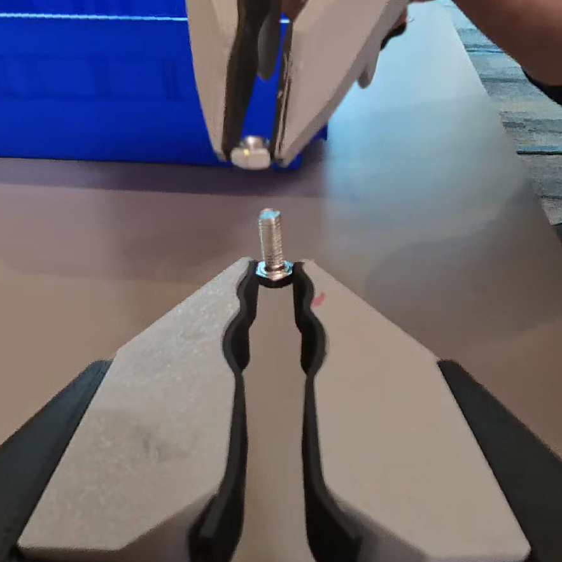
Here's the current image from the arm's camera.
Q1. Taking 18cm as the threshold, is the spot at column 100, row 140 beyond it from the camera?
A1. Yep.

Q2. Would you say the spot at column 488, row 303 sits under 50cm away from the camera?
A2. Yep.

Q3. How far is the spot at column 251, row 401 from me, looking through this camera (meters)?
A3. 0.227m or so.

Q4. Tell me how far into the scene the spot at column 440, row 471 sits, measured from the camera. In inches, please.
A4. I'd estimate 2.9in.

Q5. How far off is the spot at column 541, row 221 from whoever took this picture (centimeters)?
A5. Looks like 33.4cm.

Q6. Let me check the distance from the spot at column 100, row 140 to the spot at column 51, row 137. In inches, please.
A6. Roughly 1.5in in a straight line.

